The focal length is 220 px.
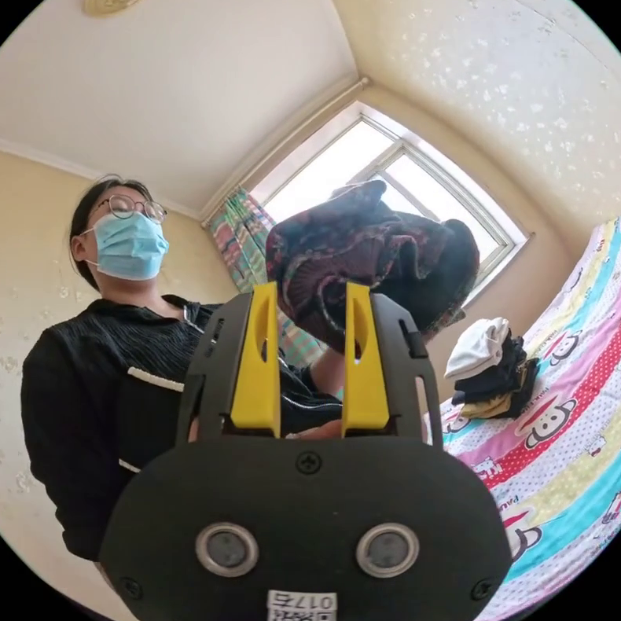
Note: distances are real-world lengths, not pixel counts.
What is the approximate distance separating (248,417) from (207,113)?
2.298 metres

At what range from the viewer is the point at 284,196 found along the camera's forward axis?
7.454ft

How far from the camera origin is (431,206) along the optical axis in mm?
1659

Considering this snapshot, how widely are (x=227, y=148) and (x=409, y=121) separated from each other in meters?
1.820

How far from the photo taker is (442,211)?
162.1cm

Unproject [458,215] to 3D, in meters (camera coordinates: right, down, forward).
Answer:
(1.324, -0.806, 1.559)

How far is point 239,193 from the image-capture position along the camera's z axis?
2024mm

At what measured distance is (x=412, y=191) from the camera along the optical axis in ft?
5.658

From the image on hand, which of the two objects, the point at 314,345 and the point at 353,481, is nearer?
the point at 353,481

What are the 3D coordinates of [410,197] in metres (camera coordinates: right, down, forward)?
(0.934, -1.017, 1.719)

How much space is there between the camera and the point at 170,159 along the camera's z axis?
1474 millimetres

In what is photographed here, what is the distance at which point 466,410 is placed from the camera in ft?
2.510

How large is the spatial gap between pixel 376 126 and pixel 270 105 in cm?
114.7

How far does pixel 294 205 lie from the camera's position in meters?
2.216

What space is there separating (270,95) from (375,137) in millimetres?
1187

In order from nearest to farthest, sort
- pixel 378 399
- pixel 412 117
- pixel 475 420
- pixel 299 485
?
pixel 299 485 < pixel 378 399 < pixel 475 420 < pixel 412 117

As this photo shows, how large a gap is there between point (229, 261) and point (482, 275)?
2335 mm

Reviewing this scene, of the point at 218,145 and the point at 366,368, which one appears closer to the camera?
the point at 366,368

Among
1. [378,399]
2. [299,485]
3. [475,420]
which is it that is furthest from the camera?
[475,420]

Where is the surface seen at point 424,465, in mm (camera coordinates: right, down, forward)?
(29, 40, 44)

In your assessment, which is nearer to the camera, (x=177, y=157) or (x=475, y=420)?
(x=475, y=420)

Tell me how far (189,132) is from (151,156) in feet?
1.334

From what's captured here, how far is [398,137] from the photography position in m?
1.671
